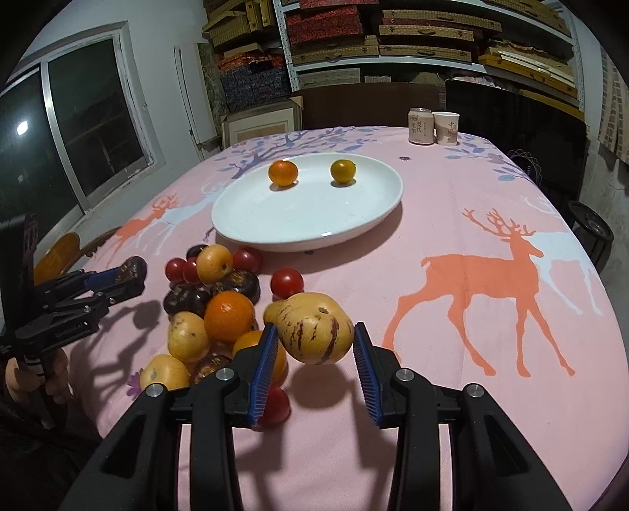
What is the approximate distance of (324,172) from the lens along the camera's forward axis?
1.282 ft

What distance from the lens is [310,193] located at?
0.350 m

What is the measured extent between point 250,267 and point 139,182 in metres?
1.430

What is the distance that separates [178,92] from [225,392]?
1845 mm

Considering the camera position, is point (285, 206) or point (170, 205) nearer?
point (285, 206)

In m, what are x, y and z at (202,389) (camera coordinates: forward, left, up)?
(0.064, 0.036, -0.038)

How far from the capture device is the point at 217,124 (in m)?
1.499

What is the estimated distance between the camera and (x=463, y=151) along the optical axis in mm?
445

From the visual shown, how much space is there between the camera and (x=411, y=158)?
17.12 inches

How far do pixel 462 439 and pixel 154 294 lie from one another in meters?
0.316

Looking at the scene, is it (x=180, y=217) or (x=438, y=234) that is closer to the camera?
(x=438, y=234)

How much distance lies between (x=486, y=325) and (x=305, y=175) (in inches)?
13.78

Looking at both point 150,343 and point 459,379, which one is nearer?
point 459,379

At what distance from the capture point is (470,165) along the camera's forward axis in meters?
0.382

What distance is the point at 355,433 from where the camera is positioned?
0.400 feet

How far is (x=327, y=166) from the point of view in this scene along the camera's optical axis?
392 mm

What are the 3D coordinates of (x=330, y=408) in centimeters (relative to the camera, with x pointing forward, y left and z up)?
(13.8, -0.9, -9.1)
